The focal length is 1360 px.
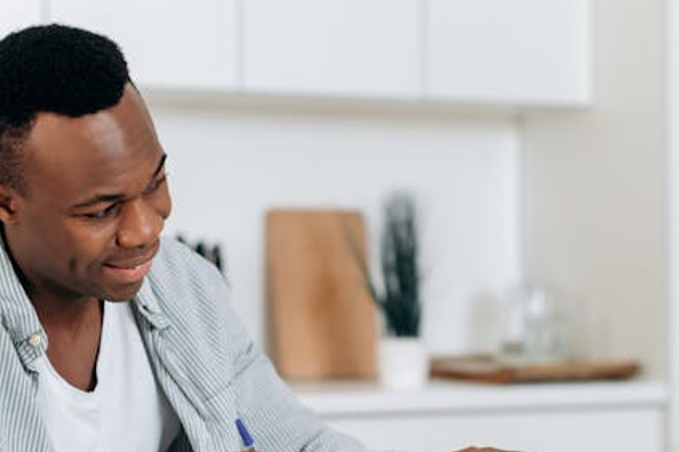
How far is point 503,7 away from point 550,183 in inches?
20.1

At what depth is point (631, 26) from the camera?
321 cm

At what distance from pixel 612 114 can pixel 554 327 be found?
547 millimetres

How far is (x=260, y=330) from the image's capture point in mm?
3379

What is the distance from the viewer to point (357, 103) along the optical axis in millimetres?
3315

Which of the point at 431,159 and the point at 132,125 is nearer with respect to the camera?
the point at 132,125

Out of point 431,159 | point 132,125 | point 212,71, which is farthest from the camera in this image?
point 431,159

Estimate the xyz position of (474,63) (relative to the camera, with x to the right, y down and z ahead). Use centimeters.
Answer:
(32, -38, 324)

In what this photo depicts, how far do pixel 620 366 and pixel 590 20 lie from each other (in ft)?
2.81

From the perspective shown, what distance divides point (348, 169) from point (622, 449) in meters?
0.99

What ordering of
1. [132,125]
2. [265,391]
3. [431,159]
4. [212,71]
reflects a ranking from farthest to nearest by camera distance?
[431,159] > [212,71] > [265,391] > [132,125]

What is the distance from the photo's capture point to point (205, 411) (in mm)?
1713

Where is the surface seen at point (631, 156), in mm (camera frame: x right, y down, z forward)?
(687, -163, 3206)

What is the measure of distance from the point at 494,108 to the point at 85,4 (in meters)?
1.07

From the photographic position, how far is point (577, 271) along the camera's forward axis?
3.41 m

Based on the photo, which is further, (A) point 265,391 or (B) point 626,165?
(B) point 626,165

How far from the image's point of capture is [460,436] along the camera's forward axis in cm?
293

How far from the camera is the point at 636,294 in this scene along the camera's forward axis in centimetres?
318

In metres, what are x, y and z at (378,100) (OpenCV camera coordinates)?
(0.09, -0.29, 3.21)

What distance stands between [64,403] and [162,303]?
0.19m

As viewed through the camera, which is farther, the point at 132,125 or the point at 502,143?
the point at 502,143

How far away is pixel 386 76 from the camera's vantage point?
3.17 m

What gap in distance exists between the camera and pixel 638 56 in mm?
3187
